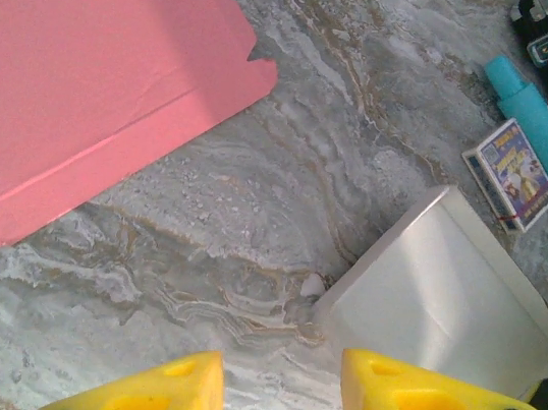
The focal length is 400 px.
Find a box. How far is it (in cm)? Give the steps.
Location: (504, 164)
Edge pixels: (489, 137), (537, 220)
Size in the image = √((537 − 489)² + (220 − 137)²) = 96 px
Real size ≈ 8.8 cm
Depth = focal length × real size ÷ size in the image = 400 × 8.8 ÷ 96 = 36.7 cm
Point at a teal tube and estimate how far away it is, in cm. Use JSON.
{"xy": [522, 103], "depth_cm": 35.3}
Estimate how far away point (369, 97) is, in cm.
32.8
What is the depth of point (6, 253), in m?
0.233
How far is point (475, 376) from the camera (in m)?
0.328
